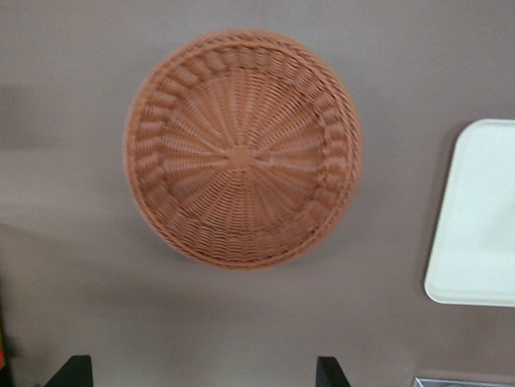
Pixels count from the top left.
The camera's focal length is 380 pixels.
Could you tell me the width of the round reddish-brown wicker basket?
Roughly 28.5 cm.
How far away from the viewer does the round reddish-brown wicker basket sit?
Roughly 50.1 cm.
